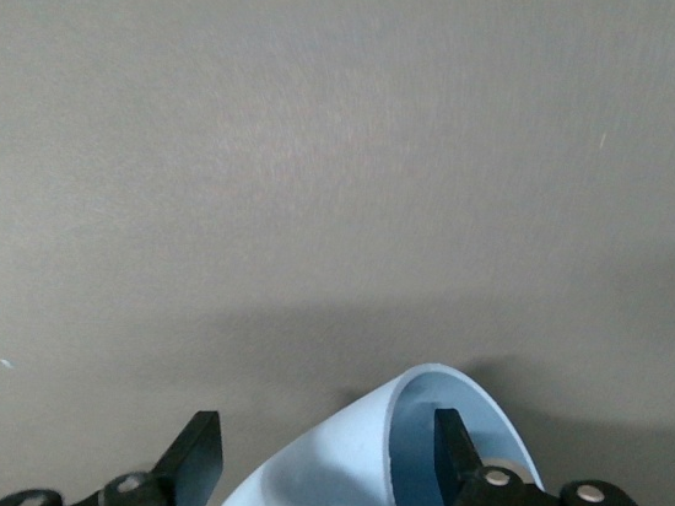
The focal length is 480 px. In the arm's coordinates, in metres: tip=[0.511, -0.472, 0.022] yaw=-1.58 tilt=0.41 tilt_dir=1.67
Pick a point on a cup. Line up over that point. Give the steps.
Cup: at (331, 486)
Where the gripper would land: (328, 449)
Offset right in the image ≈ 0.022 m
Offset up in the image ≈ 0.014 m (measured parallel to the ground, though from here the point appears below the landing spot)
Image right, in the arm's axes = (cos(yaw), sin(yaw)) = (cos(-1.58), sin(-1.58)) = (-0.009, -1.000)
Image up, in the arm's axes = (-sin(yaw), cos(yaw)) = (1.000, -0.009)
Move = offset right · image right + offset up · image up = 0.022 · (-0.009, -1.000) + 0.014 · (1.000, -0.009) = (0.014, -0.022) m
New position = tip + move = (0.511, -0.472) + (0.014, -0.022) = (0.525, -0.494) m
Length of the move = √(0.014² + (-0.022)²) = 0.026 m
Lined up before moving (within 0.02 m)? 0.026 ≥ 0.02, so no
